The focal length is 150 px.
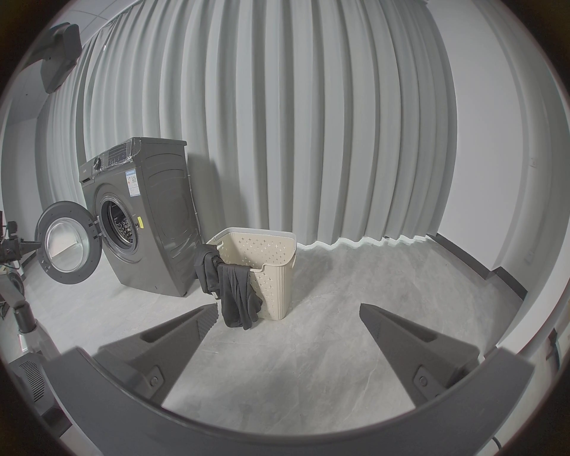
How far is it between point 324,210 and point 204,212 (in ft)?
3.023

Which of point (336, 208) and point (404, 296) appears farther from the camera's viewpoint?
point (336, 208)

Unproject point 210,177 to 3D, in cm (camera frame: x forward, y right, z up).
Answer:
(103.6, -55.5, 37.2)

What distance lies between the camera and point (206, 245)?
0.603 m

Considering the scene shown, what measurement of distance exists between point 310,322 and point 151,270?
0.859m

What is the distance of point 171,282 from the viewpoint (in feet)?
2.215

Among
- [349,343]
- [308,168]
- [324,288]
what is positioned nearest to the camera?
[349,343]

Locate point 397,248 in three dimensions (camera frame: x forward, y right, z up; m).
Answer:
(1.205, 1.017, -0.186)

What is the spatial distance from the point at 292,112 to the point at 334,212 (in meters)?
0.768

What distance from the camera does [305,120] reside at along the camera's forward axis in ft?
2.885

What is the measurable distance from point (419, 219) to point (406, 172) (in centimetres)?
51.9

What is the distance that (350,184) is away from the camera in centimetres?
107.7

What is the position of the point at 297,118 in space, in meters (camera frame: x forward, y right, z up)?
(0.890, 0.080, 0.721)

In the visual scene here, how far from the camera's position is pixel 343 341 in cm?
54.5

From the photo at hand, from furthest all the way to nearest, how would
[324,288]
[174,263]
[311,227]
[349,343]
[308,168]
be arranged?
[311,227] > [308,168] > [324,288] > [174,263] > [349,343]

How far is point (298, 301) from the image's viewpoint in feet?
2.502

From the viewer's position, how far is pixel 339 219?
1198mm

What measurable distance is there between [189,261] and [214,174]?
61.7 centimetres

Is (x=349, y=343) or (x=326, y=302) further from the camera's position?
(x=326, y=302)

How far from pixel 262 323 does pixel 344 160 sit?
1.099 meters

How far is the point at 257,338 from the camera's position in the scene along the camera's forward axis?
57.2 cm

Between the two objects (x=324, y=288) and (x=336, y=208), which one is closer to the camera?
(x=324, y=288)

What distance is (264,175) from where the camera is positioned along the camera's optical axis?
1045 mm
